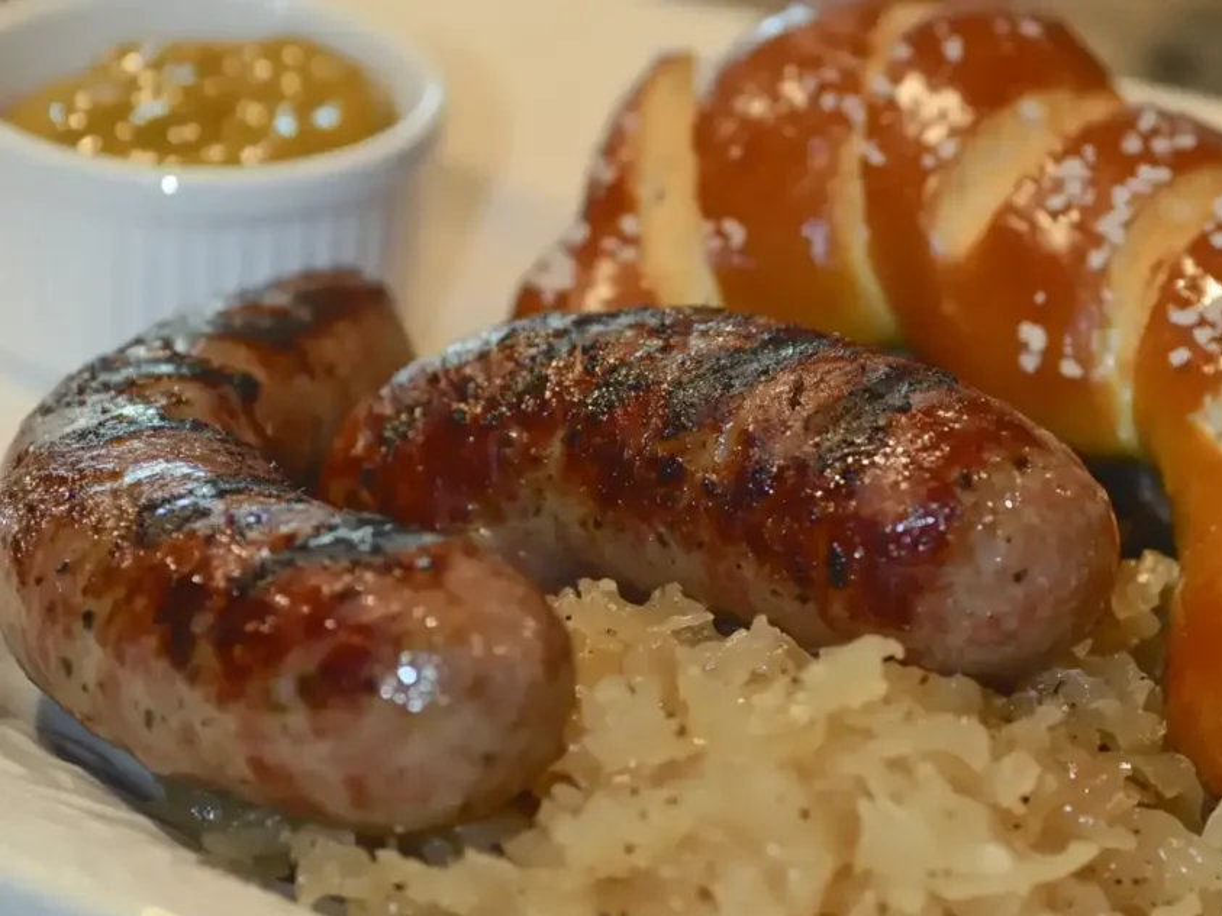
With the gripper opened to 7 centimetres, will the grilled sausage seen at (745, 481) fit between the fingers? Yes
